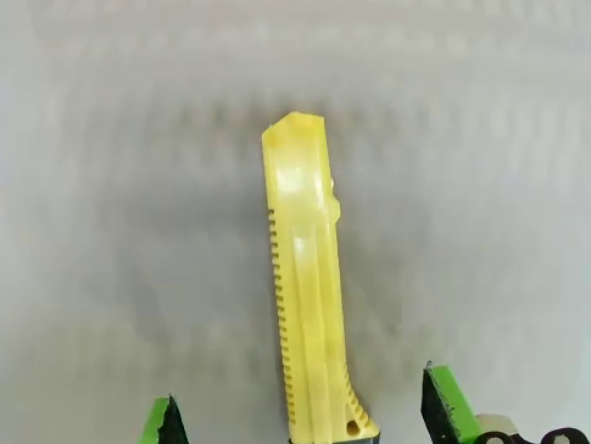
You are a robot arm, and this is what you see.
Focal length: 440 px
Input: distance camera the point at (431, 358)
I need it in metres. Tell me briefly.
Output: Approximately 0.170 m.
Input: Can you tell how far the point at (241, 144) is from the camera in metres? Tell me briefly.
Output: 0.153 m.
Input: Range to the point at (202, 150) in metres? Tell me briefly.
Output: The depth is 0.154 m.
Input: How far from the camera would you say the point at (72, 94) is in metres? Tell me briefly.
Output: Roughly 0.149 m.
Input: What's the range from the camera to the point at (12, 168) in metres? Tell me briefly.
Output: Around 0.154 m.
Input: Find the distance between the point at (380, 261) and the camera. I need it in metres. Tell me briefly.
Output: Approximately 0.162 m.
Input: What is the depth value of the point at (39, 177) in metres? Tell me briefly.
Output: The point at (39, 177) sits about 0.155 m away.
